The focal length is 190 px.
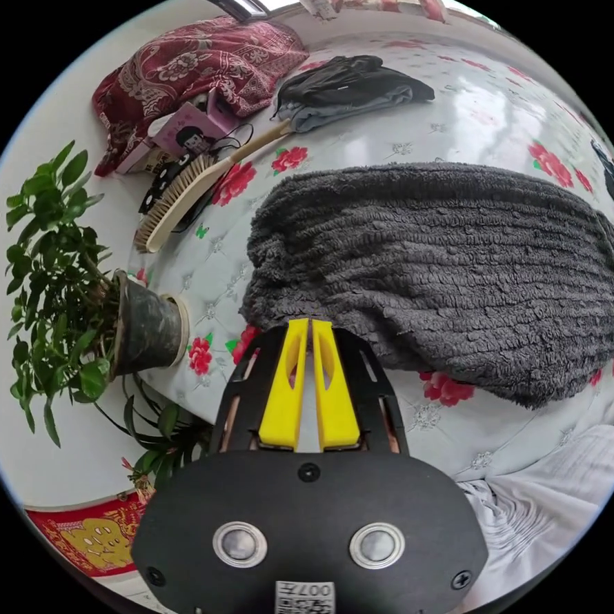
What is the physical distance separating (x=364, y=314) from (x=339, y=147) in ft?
1.141

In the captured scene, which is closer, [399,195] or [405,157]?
[399,195]

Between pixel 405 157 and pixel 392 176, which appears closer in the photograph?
pixel 392 176

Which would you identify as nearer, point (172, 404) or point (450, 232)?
point (450, 232)

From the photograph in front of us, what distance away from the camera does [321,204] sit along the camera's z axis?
224 mm

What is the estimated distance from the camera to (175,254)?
48.2cm

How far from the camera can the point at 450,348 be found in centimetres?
15.7

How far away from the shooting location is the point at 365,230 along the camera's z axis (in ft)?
0.687

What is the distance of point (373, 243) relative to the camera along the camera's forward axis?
206mm

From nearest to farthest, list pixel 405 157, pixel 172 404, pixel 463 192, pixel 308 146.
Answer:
pixel 463 192, pixel 405 157, pixel 308 146, pixel 172 404

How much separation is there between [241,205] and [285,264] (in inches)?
9.99

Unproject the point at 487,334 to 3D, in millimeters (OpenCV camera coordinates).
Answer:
(185, 24, 145)

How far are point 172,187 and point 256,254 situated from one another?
0.442 m

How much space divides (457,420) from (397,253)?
9.00 inches

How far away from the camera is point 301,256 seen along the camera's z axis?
243 millimetres

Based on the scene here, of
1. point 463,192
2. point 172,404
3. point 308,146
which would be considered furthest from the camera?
point 172,404

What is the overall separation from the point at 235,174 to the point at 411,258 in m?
0.478

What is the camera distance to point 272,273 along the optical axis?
0.239 meters

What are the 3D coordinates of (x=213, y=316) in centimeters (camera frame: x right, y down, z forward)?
(-19.3, 1.7, 37.5)

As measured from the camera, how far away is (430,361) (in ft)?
0.554

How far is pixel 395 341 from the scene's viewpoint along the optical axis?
7.73 inches

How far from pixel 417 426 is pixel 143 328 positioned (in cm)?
47.0

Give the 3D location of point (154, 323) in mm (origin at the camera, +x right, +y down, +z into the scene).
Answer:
(-298, 26, 310)
